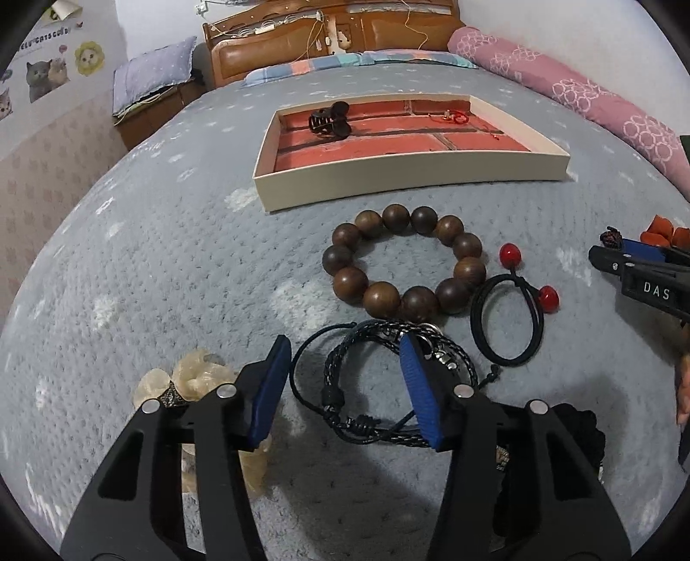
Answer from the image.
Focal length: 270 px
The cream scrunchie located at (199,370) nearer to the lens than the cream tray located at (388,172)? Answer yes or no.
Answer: yes
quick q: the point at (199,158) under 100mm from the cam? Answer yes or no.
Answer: no
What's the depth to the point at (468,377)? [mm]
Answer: approx. 110mm
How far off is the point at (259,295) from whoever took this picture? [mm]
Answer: approx. 160mm
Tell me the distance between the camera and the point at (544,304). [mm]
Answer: approx. 123mm
